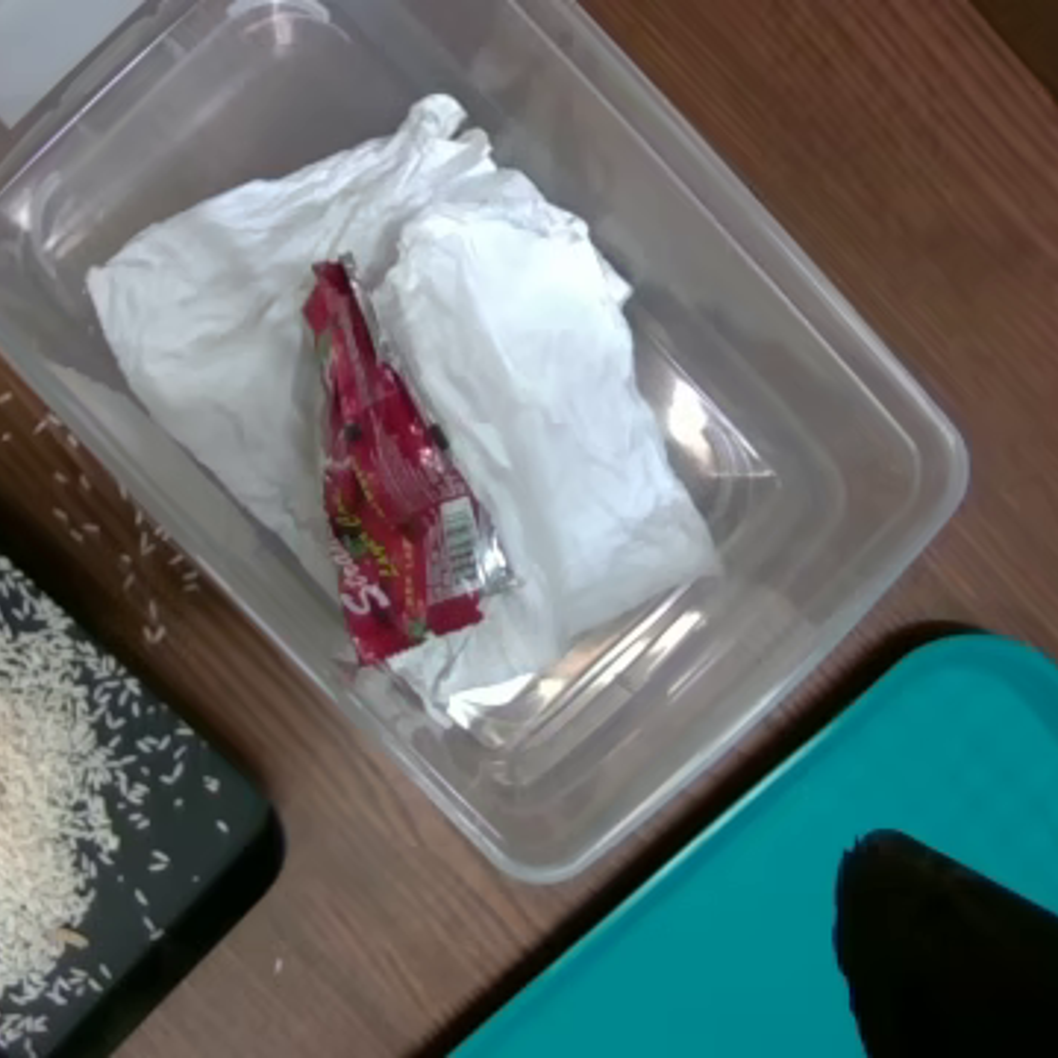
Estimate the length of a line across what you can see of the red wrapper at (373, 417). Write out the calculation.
Real size ~ 13.0 cm
Endpoints: (329, 262), (435, 632)
Size in the image = sqrt((435 - 329)**2 + (632 - 262)**2) = 385 px
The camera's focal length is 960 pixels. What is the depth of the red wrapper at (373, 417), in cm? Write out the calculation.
Distance from the camera = focal length * real size / size in the image = 960 * 13.0 / 385 = 32.4 cm
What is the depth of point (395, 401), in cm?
32.8
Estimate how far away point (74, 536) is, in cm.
36.9
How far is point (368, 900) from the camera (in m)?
0.376
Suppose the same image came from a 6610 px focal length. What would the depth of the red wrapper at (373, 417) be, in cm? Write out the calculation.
Distance from the camera = focal length * real size / size in the image = 6610 * 13.0 / 385 = 223.2 cm
